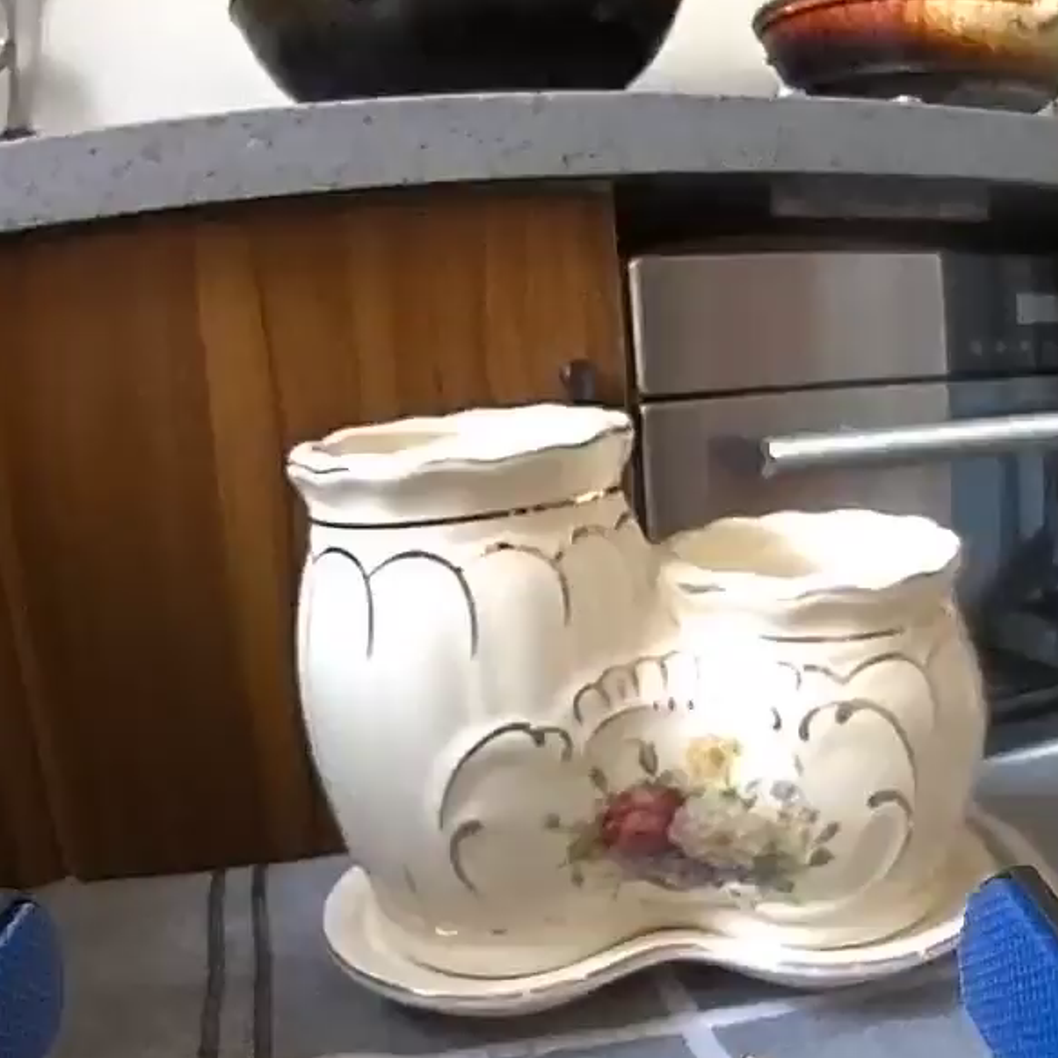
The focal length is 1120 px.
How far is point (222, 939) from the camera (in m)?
0.33
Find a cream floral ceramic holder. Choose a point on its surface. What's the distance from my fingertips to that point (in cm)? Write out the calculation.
Where the fingertips would meet: pixel (515, 873), depth ≈ 13.1 cm
Cream floral ceramic holder: pixel (590, 755), depth ≈ 25.0 cm
Ahead = object depth − fingertip depth = 25.0 − 13.1 = 11.9 cm
Right of the fingertips ≈ 1.7 cm
Down from the fingertips ≈ 0.4 cm
Total distance = √(ahead² + right² + down²) = √(11.9² + 1.7² + 0.4²) = 12.0 cm
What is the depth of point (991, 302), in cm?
62.5
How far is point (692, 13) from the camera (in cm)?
111.2
